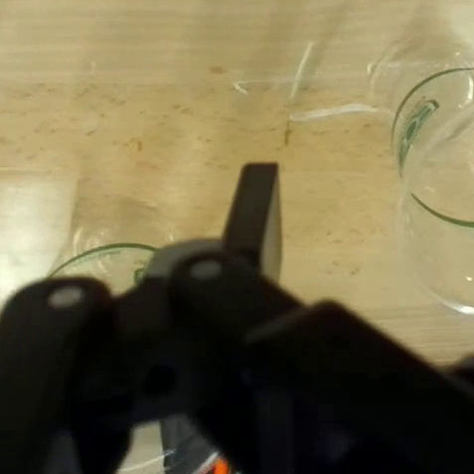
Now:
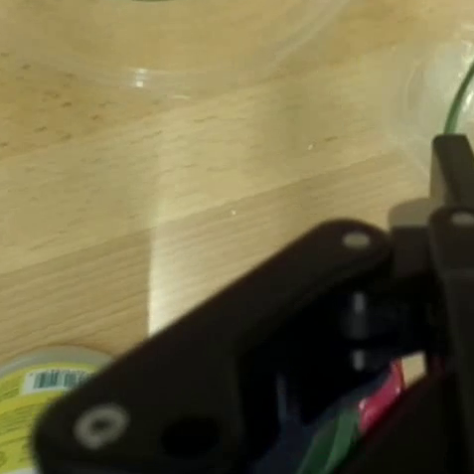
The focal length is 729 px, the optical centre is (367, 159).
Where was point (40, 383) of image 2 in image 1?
out of view
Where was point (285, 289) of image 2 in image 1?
on the gripper
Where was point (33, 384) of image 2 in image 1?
out of view
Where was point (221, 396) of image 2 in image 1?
on the gripper
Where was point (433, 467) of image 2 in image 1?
on the gripper
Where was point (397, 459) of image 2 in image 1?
on the gripper
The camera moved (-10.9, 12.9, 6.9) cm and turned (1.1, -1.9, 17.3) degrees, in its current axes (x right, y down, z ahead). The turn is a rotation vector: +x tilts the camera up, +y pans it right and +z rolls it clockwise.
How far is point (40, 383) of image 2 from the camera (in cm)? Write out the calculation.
Match in image 1: out of view, so can't triangulate
Depth ≈ 26.2 cm
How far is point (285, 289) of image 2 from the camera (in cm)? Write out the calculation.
Match in image 1: it moves with the camera, so can't triangulate
Depth ≈ 10.6 cm
